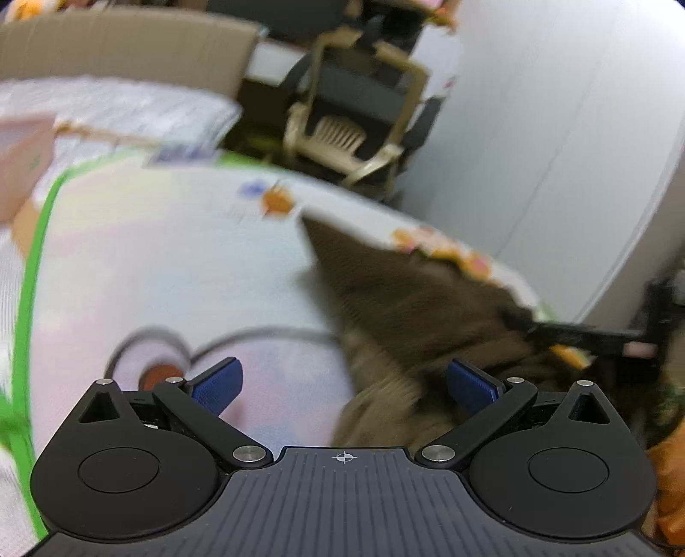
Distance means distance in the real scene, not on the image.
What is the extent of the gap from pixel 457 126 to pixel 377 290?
131.1cm

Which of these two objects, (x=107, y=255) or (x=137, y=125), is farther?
(x=137, y=125)

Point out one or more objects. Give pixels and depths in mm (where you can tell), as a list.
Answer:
- sweater [407, 300]
- mat [171, 257]: 219 mm

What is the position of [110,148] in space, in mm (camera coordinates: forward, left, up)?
(341, 341, 197)

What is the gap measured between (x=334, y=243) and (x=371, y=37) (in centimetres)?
97.7

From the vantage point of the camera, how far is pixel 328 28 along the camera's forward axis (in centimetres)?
119.5

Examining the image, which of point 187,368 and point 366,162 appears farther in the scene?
point 366,162

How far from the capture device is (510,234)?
936 mm

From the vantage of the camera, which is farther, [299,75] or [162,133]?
[299,75]

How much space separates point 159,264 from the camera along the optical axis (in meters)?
0.209

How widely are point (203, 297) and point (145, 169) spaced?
0.209m

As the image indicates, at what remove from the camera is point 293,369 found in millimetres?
190

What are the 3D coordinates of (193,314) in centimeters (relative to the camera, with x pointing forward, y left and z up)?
(18.9, 9.8, -1.9)

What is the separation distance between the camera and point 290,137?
1140mm

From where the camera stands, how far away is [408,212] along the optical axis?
1.515 metres

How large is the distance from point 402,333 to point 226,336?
0.109 metres

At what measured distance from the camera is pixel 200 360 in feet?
0.549

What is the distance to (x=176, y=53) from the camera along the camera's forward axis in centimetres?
85.4
